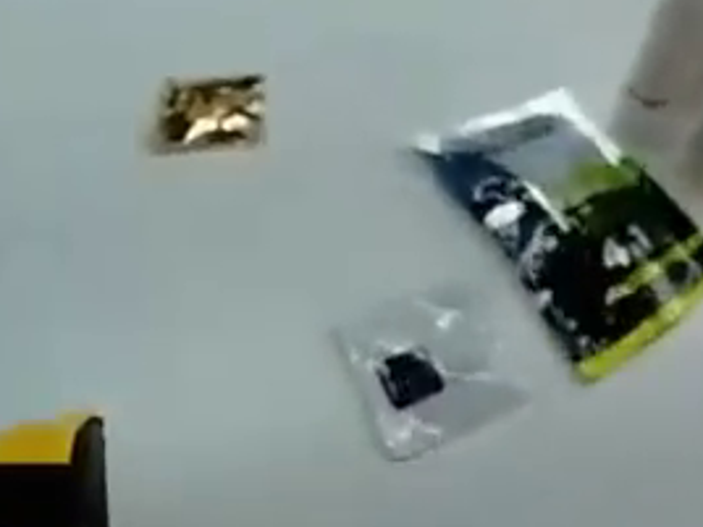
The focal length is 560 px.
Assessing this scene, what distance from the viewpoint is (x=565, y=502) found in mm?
193

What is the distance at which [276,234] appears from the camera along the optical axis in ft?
0.864

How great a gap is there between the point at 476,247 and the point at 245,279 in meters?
0.109

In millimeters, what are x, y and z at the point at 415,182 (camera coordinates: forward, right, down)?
(285, 33, -42)

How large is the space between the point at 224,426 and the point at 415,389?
0.256 feet

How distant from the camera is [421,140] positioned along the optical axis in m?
0.303

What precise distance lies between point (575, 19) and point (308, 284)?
1.062ft

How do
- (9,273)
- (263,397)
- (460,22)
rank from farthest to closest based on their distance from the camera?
(460,22) → (9,273) → (263,397)

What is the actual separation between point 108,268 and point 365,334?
12.5 centimetres

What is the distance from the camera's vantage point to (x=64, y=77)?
12.92 inches

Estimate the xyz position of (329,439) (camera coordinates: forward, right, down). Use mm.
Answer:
(209, -9, 69)

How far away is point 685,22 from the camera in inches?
9.27

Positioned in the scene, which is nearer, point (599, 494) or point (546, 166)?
point (599, 494)

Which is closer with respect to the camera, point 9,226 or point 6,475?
point 6,475

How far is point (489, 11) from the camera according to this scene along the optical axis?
392 millimetres

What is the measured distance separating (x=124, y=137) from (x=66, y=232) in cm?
7.1

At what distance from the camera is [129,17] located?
14.61 inches

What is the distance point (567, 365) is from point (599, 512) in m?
0.068

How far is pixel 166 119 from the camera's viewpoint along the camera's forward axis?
307mm

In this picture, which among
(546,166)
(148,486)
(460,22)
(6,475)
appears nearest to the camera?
(6,475)

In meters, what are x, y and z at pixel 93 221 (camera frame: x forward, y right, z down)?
(0.262, -0.133, -0.018)

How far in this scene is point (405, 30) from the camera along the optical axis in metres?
0.369

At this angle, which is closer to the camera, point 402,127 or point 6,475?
point 6,475
